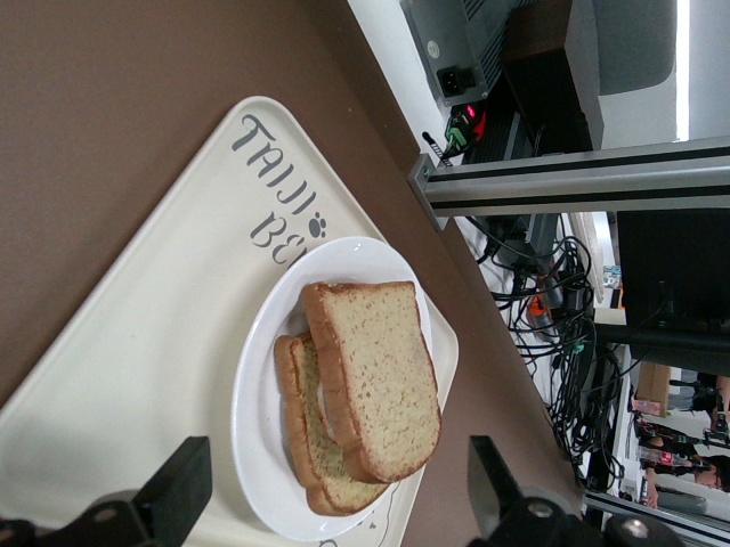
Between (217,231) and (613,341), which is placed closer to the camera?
(217,231)

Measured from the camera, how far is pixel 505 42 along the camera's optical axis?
0.490 metres

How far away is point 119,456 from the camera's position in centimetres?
23.1

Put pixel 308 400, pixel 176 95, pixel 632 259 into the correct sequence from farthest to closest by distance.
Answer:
pixel 632 259
pixel 308 400
pixel 176 95

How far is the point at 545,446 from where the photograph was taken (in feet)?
2.927

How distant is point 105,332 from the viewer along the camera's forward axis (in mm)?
223

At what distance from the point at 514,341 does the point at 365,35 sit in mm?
527

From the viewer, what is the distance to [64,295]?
211 millimetres

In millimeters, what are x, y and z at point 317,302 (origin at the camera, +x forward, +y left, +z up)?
(292, 34, -16)

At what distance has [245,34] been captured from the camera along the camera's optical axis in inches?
11.25

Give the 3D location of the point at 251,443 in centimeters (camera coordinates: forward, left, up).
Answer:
(29.5, 7.9, -11.1)

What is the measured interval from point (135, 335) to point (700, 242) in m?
0.877

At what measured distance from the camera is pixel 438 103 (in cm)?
49.2

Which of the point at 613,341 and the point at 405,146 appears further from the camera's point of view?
the point at 613,341

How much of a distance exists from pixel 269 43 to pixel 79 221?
0.175m

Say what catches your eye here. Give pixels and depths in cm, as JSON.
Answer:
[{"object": "plate", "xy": [253, 423], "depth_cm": 29.4}]

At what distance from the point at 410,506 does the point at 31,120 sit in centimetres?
44.6

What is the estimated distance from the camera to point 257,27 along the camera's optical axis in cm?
29.3
